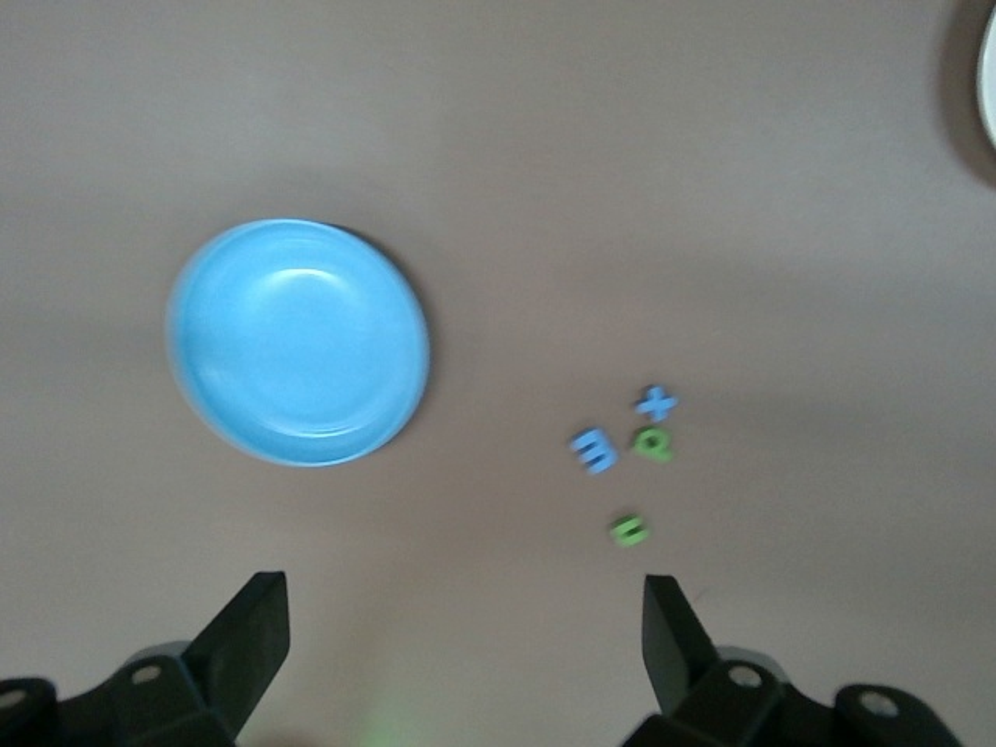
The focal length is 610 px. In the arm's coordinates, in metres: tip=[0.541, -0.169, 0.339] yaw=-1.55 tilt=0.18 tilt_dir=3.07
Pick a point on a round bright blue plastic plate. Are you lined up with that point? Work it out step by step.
Round bright blue plastic plate: pixel (299, 338)
Where the gripper would land: (496, 346)
Offset right in the image ≈ -0.160 m
Offset up in the image ≈ 0.010 m
Image right, in the arm's axes = (cos(yaw), sin(yaw)) = (cos(-1.55), sin(-1.55)) = (0.021, -1.000)
Image up, in the arm's axes = (-sin(yaw), cos(yaw)) = (1.000, 0.021)
Move = offset right × image right + offset up × image up = -0.160 × (0.021, -1.000) + 0.010 × (1.000, 0.021) = (0.007, 0.160) m
New position = tip + move = (0.541, -0.169) + (0.007, 0.160) = (0.548, -0.009) m
Length of the move = √(0.007² + 0.160²) = 0.160 m
Lined up (within 0.02 m)? 0.160 ≥ 0.02, so no
